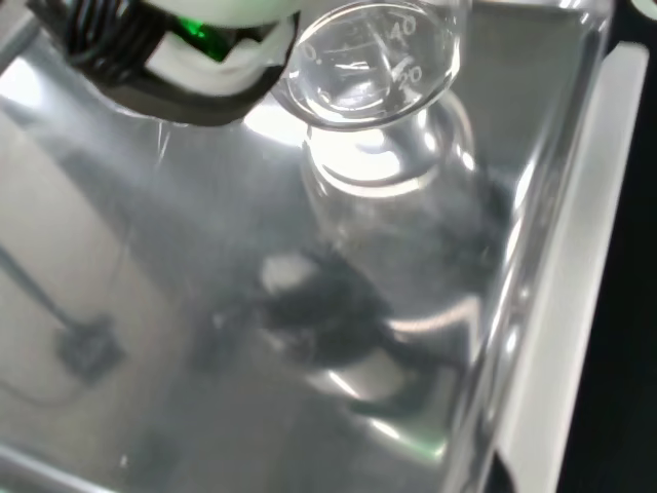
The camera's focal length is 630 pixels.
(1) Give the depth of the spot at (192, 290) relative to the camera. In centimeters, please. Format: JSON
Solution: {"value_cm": 14.6}
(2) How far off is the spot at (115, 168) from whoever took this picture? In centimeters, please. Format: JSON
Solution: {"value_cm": 17.0}
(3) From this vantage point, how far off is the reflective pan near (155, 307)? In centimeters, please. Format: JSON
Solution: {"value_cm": 14.5}
